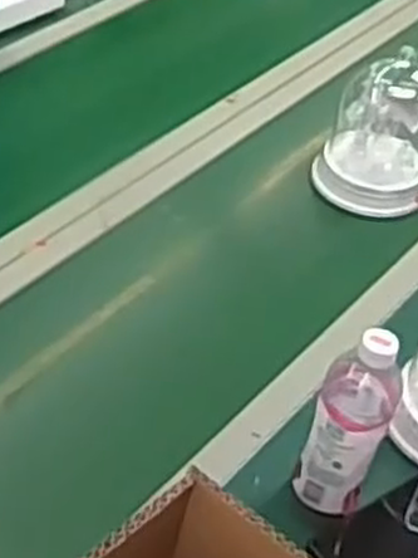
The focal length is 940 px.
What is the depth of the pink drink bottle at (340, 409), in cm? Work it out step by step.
Endpoints: (384, 328), (315, 512)
Real span ~ 17.4 cm
Span in pixels = sqrt((384 - 315)**2 + (512 - 328)**2) = 197 px
Depth = focal length * real span / span in pixels = 940 * 17.4 / 197 = 83.0 cm
